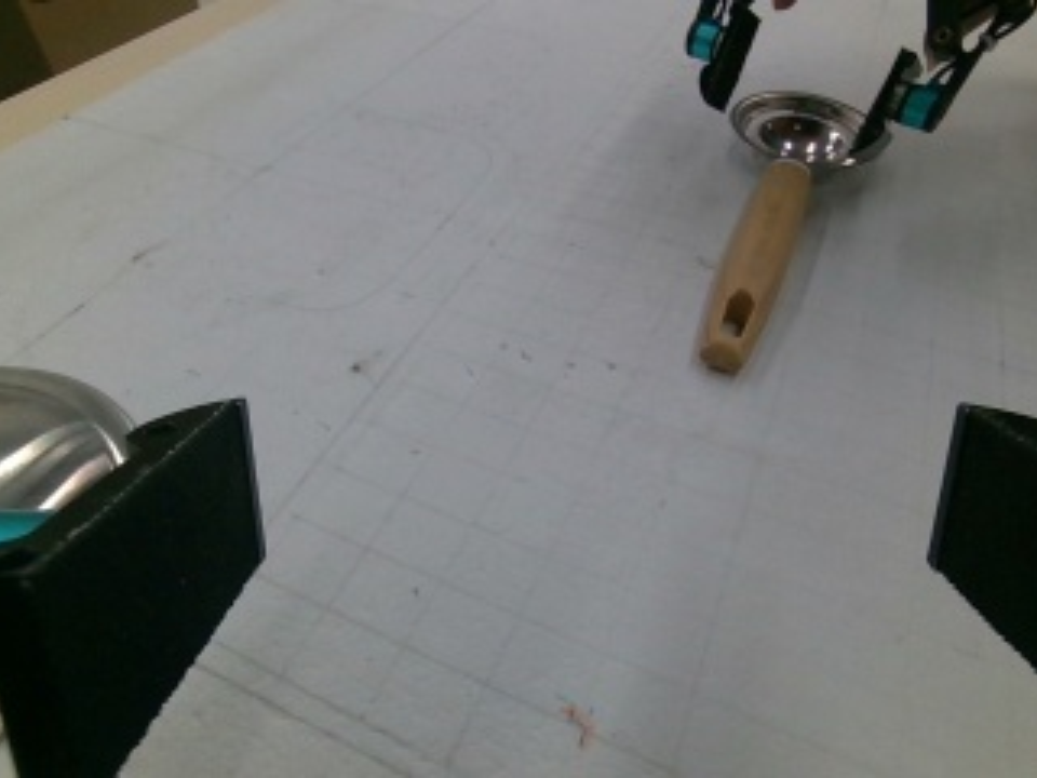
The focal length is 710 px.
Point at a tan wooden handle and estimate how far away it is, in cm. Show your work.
Pixel: (759, 247)
Edges: (727, 254), (781, 275)
Span in the image = sqrt((781 - 727)^2 + (275 - 254)^2) = 58 px
Real span ≈ 2.1 cm
Distance from the camera = focal length * real span / span in the image = 710 * 2.1 / 58 = 25.7 cm
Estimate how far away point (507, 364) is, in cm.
24.9
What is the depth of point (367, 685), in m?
0.172
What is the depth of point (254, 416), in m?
0.230
